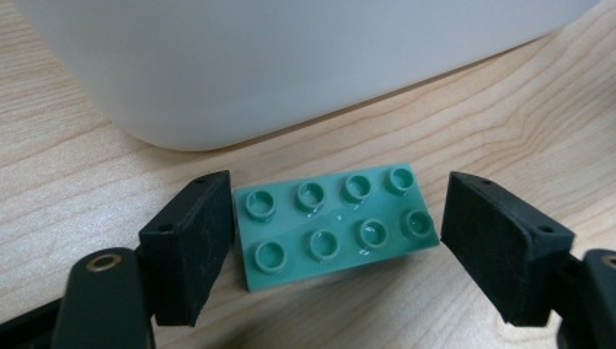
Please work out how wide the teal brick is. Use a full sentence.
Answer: The real width of the teal brick is roughly 3.0 centimeters.
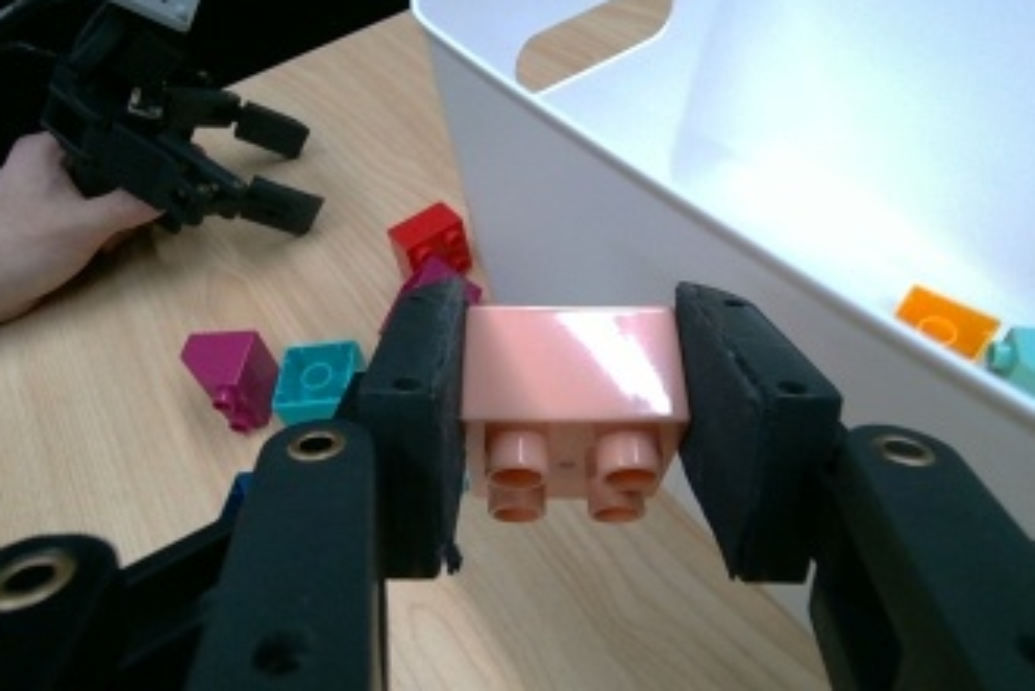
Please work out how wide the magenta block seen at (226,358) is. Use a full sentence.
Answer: The real width of the magenta block seen at (226,358) is roughly 3.2 centimeters.
